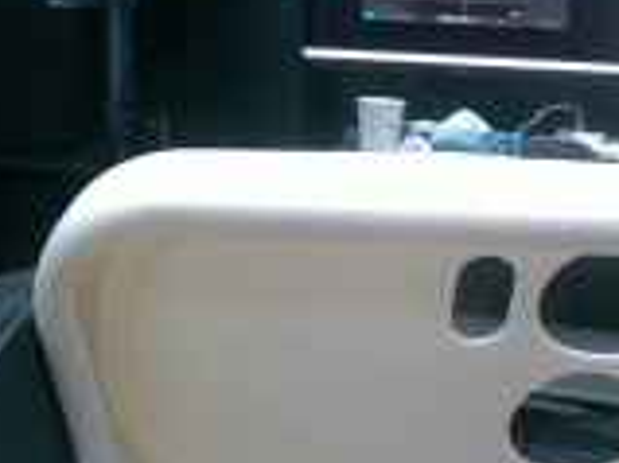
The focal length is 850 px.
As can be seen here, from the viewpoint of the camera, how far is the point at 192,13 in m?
2.090

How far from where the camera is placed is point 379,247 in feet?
0.258

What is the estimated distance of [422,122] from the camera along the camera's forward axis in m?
1.617

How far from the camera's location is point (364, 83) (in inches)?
63.79

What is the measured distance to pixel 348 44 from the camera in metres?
1.593

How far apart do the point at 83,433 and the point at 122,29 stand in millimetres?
2081

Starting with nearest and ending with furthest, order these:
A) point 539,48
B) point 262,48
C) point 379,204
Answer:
point 379,204, point 539,48, point 262,48

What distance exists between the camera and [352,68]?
1607 millimetres

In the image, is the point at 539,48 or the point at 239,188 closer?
the point at 239,188

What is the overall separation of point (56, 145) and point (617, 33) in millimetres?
1053

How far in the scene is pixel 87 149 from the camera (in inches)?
81.47

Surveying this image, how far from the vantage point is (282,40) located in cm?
203.1

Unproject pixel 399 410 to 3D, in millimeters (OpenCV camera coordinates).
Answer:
(9, 19, 87)

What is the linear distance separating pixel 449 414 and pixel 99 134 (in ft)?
6.818

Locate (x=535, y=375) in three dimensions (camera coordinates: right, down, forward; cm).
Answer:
(2.3, 1.5, 8.6)

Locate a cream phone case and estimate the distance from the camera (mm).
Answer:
(437, 445), 89 mm
